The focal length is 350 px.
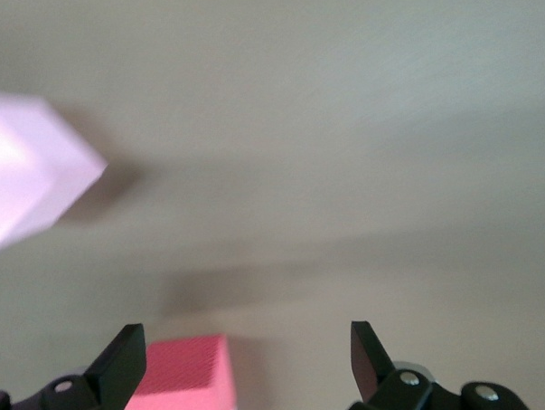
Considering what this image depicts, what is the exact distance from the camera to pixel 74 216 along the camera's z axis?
0.254 meters

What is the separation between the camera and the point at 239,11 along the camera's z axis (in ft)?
0.739

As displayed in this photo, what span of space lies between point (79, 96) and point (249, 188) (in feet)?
0.434

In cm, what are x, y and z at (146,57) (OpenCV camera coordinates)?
(-8.4, -9.9, 23.1)

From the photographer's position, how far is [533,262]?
0.861ft

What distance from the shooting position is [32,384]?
284 mm

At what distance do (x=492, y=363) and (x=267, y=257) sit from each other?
0.662 ft

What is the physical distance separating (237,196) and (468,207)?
0.168 metres

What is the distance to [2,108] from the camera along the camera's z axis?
191 millimetres

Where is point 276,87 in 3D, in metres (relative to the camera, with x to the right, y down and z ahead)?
(0.002, -0.080, 0.235)

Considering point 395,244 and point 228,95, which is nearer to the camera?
point 228,95

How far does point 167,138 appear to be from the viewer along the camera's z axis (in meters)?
0.243

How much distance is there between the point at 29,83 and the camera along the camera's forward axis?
23.5cm

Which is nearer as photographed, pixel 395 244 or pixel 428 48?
pixel 428 48

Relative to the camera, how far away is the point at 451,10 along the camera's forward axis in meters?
0.225

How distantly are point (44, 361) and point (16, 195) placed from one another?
16.6cm

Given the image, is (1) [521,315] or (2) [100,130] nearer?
(2) [100,130]

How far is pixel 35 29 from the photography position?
0.227m

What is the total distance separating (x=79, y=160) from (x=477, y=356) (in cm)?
33.0

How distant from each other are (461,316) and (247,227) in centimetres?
18.1

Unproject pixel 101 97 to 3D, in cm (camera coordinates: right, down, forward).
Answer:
(-11.7, -7.4, 23.7)
